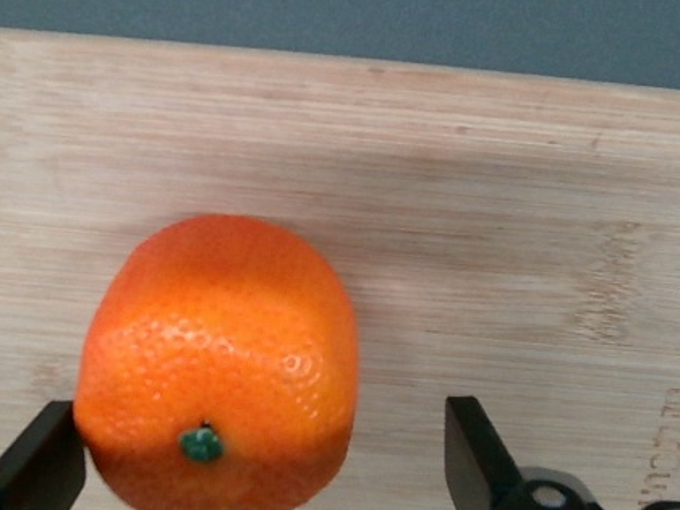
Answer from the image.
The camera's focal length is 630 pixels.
The fingertips lie closer to one of the board at [572, 253] and the orange at [216, 394]: the orange.
